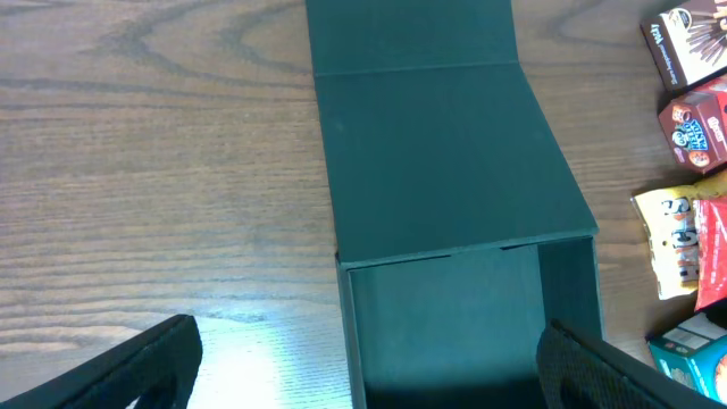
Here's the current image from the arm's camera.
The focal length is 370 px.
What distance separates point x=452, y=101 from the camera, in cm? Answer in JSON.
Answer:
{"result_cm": 33.2}
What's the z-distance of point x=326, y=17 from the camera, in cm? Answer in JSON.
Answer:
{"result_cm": 33.8}
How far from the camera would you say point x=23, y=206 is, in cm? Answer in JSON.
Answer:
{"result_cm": 30.2}
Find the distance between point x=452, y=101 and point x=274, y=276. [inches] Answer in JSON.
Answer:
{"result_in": 8.8}
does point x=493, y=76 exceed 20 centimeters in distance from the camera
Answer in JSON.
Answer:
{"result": true}
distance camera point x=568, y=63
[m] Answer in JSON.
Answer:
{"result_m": 0.370}
